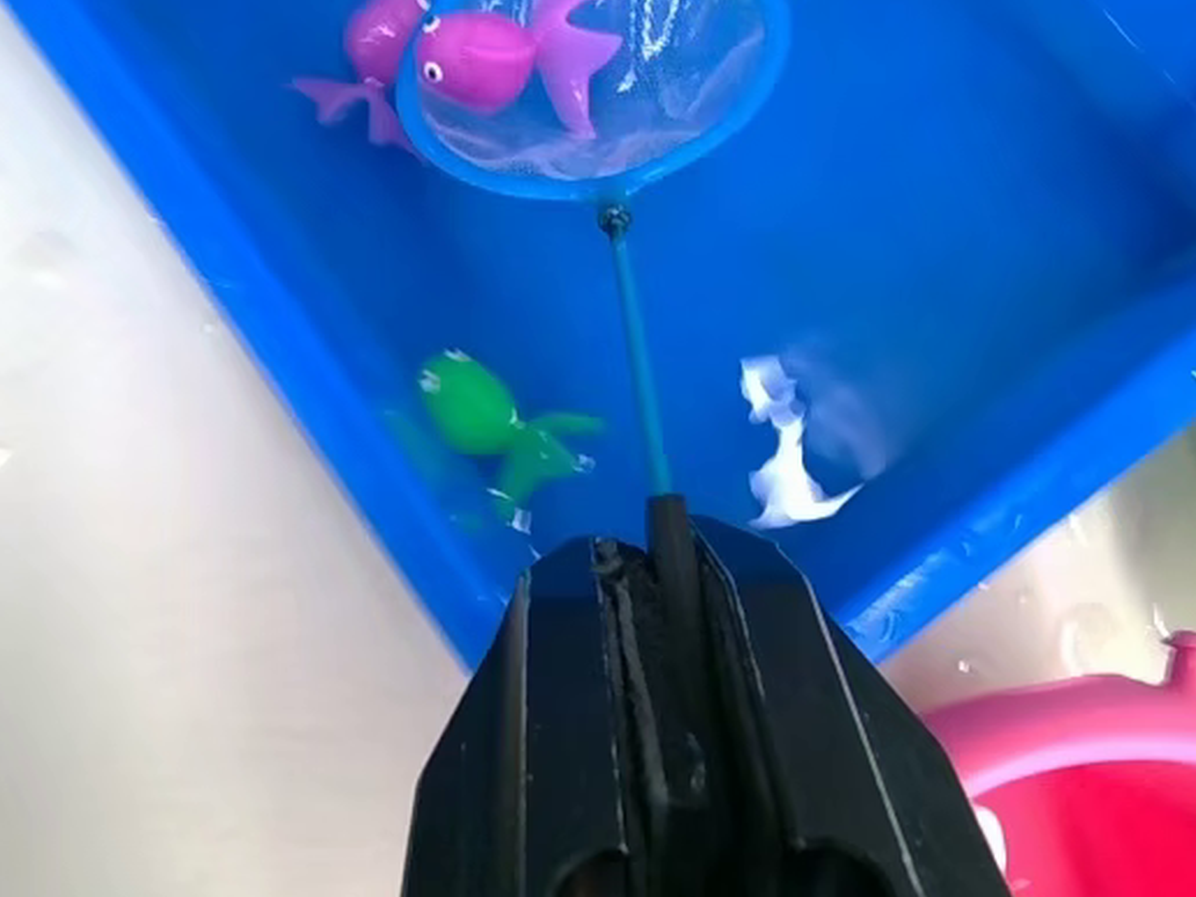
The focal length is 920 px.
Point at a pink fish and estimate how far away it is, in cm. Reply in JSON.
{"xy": [506, 63], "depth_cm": 17.1}
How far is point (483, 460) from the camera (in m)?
0.20
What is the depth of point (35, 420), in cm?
22.9
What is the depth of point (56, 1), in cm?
13.9
